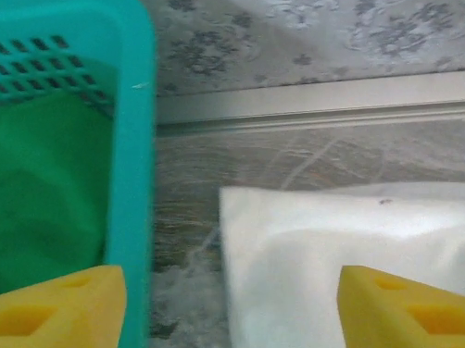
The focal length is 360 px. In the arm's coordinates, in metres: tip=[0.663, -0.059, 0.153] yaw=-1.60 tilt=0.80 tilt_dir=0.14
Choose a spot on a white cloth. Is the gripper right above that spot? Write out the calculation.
White cloth: at (288, 241)
Spot straight below the gripper: (267, 281)
Gap right in the image ≈ 0.012 m
Gap up in the image ≈ 0.022 m
Image right, in the arm's axes = (cos(yaw), sin(yaw)) = (cos(-1.60), sin(-1.60)) = (-0.029, -1.000)
Image up, in the arm's axes = (-sin(yaw), cos(yaw)) = (1.000, -0.029)
Move = gap right × image right + gap up × image up = 0.012 × (-0.029, -1.000) + 0.022 × (1.000, -0.029) = (0.022, -0.013) m
Target = tip + move = (0.663, -0.059) + (0.022, -0.013) = (0.685, -0.072) m
Length of the move = √(0.022² + (-0.013)²) = 0.026 m
Lined up (within 0.02 m)? 0.026 ≥ 0.02, so no
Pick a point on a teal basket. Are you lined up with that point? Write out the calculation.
Teal basket: at (8, 44)
Spot straight below the gripper: (267, 281)
Gap right in the image ≈ -0.110 m
Gap up in the image ≈ 0.104 m
Image right, in the arm's axes = (cos(yaw), sin(yaw)) = (cos(-1.60), sin(-1.60)) = (-0.029, -1.000)
Image up, in the arm's axes = (-sin(yaw), cos(yaw)) = (1.000, -0.029)
Move = gap right × image right + gap up × image up = -0.110 × (-0.029, -1.000) + 0.104 × (1.000, -0.029) = (0.107, 0.107) m
Target = tip + move = (0.663, -0.059) + (0.107, 0.107) = (0.770, 0.048) m
Length of the move = √(0.107² + 0.107²) = 0.151 m
Lined up (within 0.02 m)? 0.151 ≥ 0.02, so no
